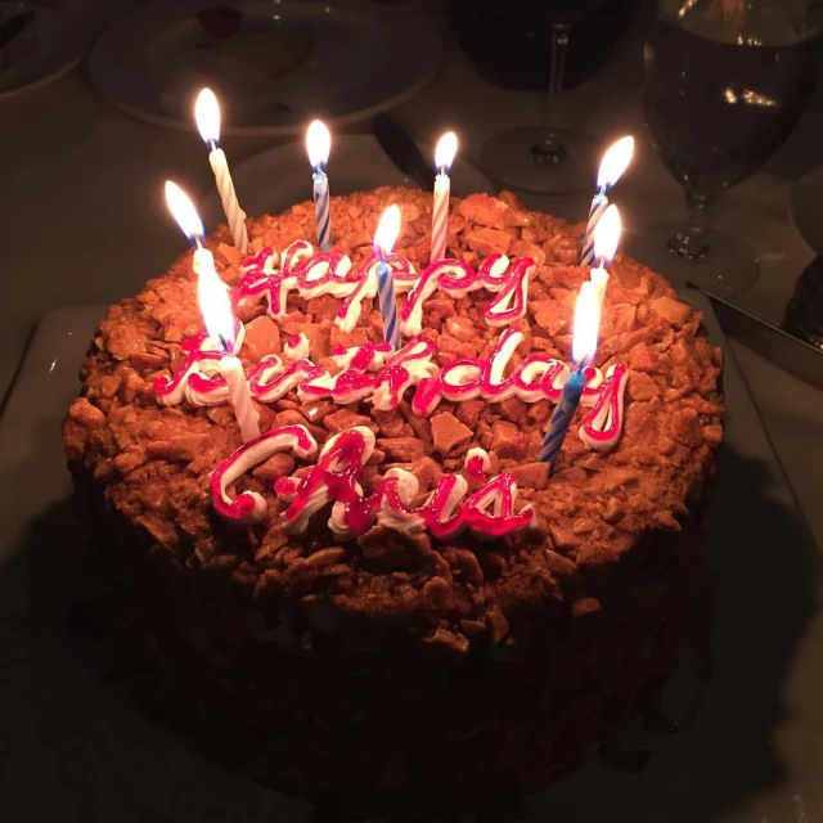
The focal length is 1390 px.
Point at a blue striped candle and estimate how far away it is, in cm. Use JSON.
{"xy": [578, 374], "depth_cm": 43.8}
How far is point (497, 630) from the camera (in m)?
0.438
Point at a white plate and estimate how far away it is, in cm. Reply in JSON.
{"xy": [345, 176], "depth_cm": 74.9}
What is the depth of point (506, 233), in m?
0.559
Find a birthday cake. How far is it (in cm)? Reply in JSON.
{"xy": [403, 502], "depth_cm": 44.7}
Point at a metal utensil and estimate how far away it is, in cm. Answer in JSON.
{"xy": [403, 151], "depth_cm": 75.2}
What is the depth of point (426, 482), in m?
0.458
